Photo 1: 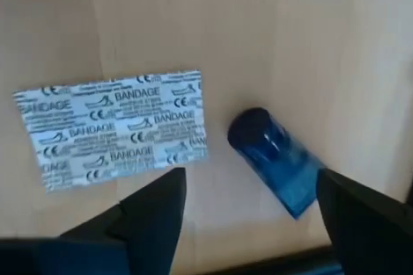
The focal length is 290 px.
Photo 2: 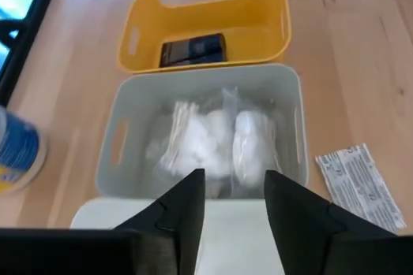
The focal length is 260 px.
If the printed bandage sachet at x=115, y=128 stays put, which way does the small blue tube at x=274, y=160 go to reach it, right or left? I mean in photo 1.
left

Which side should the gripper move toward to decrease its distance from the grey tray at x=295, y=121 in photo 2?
right

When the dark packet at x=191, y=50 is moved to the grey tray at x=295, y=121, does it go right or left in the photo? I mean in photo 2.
right

